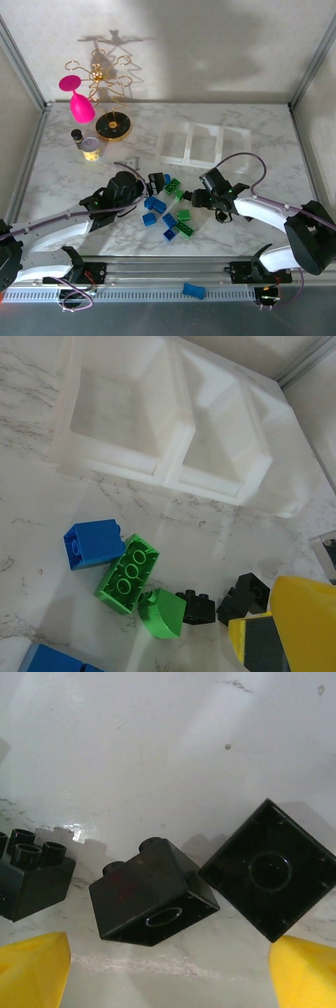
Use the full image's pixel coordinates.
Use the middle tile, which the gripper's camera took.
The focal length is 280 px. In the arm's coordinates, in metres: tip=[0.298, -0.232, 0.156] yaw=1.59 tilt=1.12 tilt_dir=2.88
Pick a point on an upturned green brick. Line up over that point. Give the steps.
Upturned green brick: at (128, 574)
Where the gripper would land: (37, 625)
Gap right in the picture ~ 0.070 m
Gap up in the picture ~ 0.047 m
Picture right, in the arm's axes = (cos(yaw), sin(yaw)) = (cos(1.59), sin(1.59)) = (-0.019, 1.000)
Picture up, in the arm's axes = (-sin(yaw), cos(yaw)) = (-1.000, -0.019)
Move = gap right * picture right + gap up * picture up = 0.070 * (-0.019, 1.000) + 0.047 * (-1.000, -0.019) = (-0.048, 0.069) m
New position = tip + move = (0.298, -0.232) + (-0.048, 0.069) = (0.250, -0.163) m
Distance to move = sqrt((-0.048)**2 + 0.069**2) = 0.084 m
Lined up to begin with (within 0.02 m)? 0.084 >= 0.02, so no
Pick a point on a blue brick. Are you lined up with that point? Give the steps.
Blue brick: at (93, 542)
Where the gripper would land: (37, 625)
Gap right in the picture ~ 0.026 m
Gap up in the picture ~ 0.061 m
Picture right, in the arm's axes = (cos(yaw), sin(yaw)) = (cos(1.59), sin(1.59)) = (-0.019, 1.000)
Picture up, in the arm's axes = (-sin(yaw), cos(yaw)) = (-1.000, -0.019)
Move = gap right * picture right + gap up * picture up = 0.026 * (-0.019, 1.000) + 0.061 * (-1.000, -0.019) = (-0.061, 0.025) m
New position = tip + move = (0.298, -0.232) + (-0.061, 0.025) = (0.237, -0.207) m
Distance to move = sqrt((-0.061)**2 + 0.025**2) = 0.066 m
Lined up (within 0.02 m)? 0.066 >= 0.02, so no
